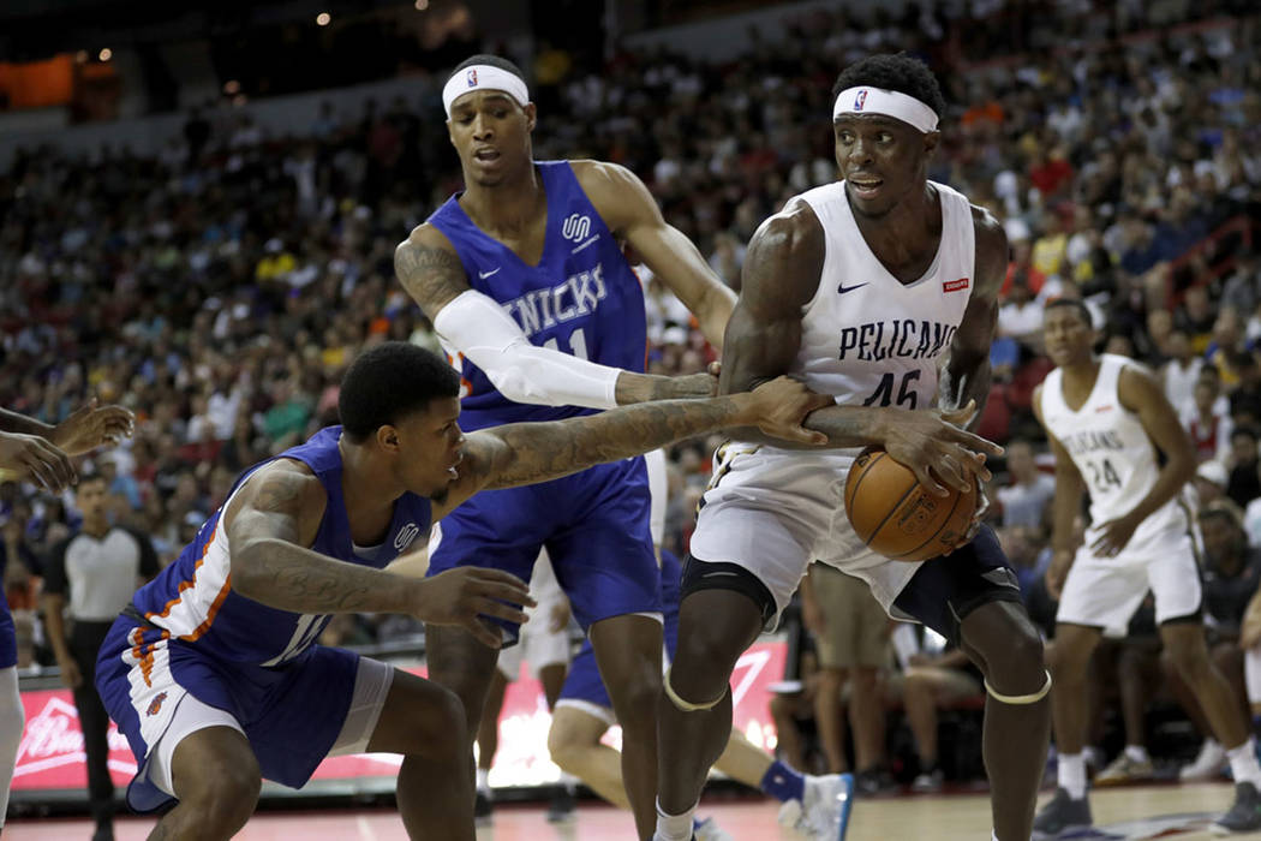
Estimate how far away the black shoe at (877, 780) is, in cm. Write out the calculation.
Opposite edges: (856, 786), (900, 786)
Actual size across the view ≈ 26.2 cm
Size in the image = 900 - 856 = 44 px
Focal length ≈ 1550 px
Depth = focal length × actual size / size in the image = 1550 × 26.2 / 44 = 923.0 cm
